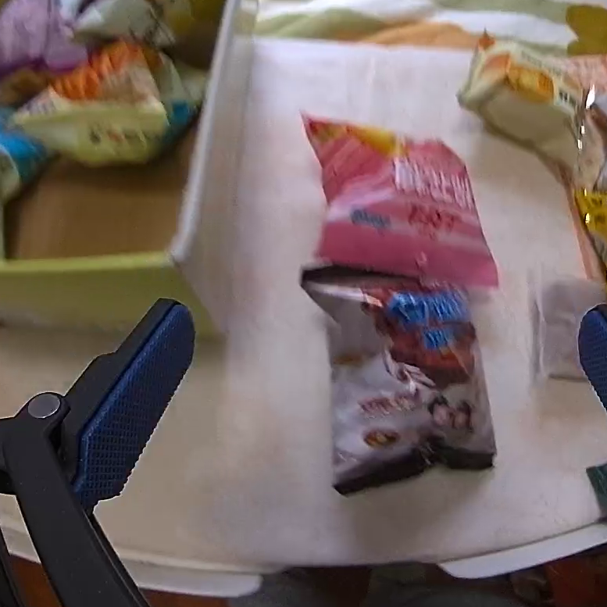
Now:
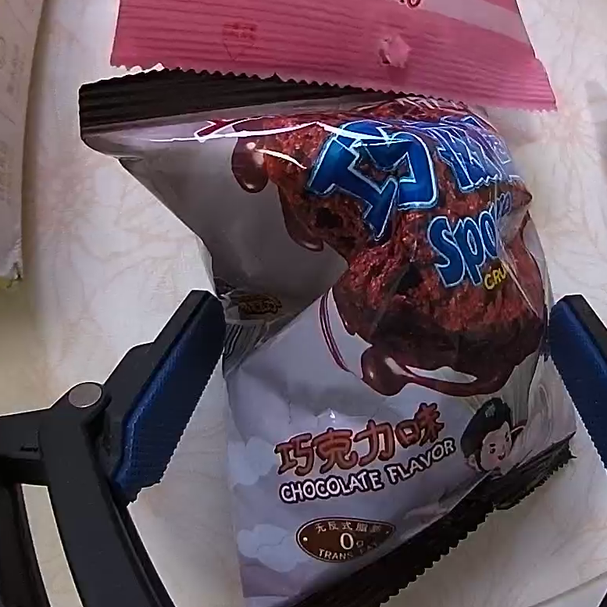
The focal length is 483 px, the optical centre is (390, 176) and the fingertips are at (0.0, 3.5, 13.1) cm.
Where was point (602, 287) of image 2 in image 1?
[520, 377]
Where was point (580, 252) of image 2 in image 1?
[509, 358]
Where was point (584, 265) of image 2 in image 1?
[510, 364]
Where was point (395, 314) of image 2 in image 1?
[411, 356]
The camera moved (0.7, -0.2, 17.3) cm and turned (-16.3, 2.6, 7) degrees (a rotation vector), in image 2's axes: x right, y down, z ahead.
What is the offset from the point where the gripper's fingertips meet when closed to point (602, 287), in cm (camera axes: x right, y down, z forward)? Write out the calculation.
In image 1: (520, 377)
Lens distortion: large, but it mostly cancels out here
Without the rotation = (520, 377) rotated by (16.3, -2.6, -7) degrees = (502, 214)
Disparity in x = 502 - 602 = -100 px
Pixels from centre = 502 - 390 = 112 px
Depth = (focal length · move right - pixels from centre · move ahead) / disparity = (483 · 0.7 - 112 · 17.3) / (-100) = (338.1 - 1937.6) / (-100) = -1599.5 / (-100) = 16.0 cm
Right of the camera ≈ 7.7 cm
Down from the camera ≈ 4.1 cm
Offset = (right, down, depth) - fingertips = (7.7, 4.1, 16.0) - (0.0, 3.5, 13.1) = (7.7, 0.6, 2.9) cm
Is that point where the fingertips would close? no
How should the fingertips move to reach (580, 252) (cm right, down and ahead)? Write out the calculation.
In image 1: (509, 358)
Lens distortion: large, but it mostly cancels out here
Without the rotation = (509, 358) rotated by (16.3, -2.6, -7) degrees = (492, 199)
Disparity in x = 492 - 580 = -88 px
Pixels from centre = 492 - 390 = 102 px
Depth = (focal length · move right - pixels from centre · move ahead) / disparity = (483 · 0.7 - 102 · 17.3) / (-88) = (338.1 - 1764.6) / (-88) = -1426.5 / (-88) = 16.2 cm
Right of the camera ≈ 6.8 cm
Down from the camera ≈ 2.7 cm
Offset = (right, down, depth) - fingertips = (6.8, 2.7, 16.2) - (0.0, 3.5, 13.1) = (6.8, -0.8, 3.1) cm
Is that point where the fingertips would close? no
